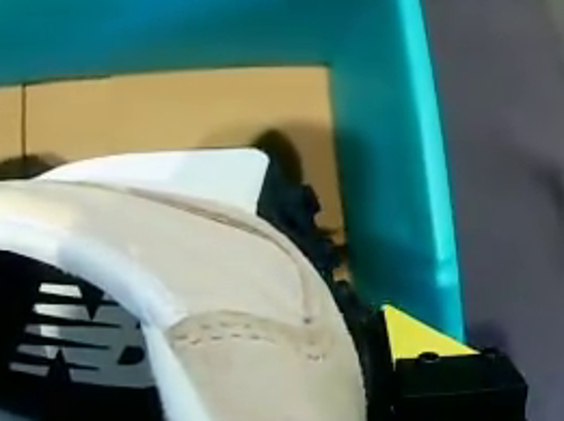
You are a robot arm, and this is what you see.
1. Please compare pixel (534,279) and pixel (383,225) and say which is nearer to the camera.
pixel (383,225)
2. Using depth, how far is pixel (547,251) from pixel (470,76)? Measure in centimeters.
15.5 centimeters
3. How far back from the lens is pixel (547,251)? Measure in centimeters.
31.9 centimeters
4. Along the viewing direction, how far away is pixel (470,76)? Measure in centimeters.
30.9 centimeters
5. What's the depth of pixel (169,72) in this frame? Measure in centimeters.
28.0 centimeters
6. Is pixel (552,404) less than 20 centimeters away from where the picture was taken? Yes or no?
no
